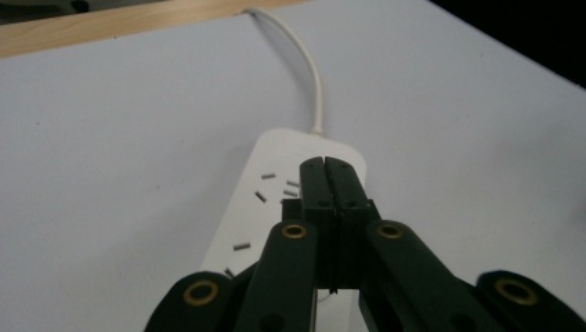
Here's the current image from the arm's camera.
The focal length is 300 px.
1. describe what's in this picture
a dark gripper with closed fingers is held over a white power strip with a white cord, lying on a pale surface with a wood-coloured edge.
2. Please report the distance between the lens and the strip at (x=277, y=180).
15.9cm
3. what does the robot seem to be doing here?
reaching over a power strip
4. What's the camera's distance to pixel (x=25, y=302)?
13.9cm
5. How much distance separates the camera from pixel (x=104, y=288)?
14.6cm
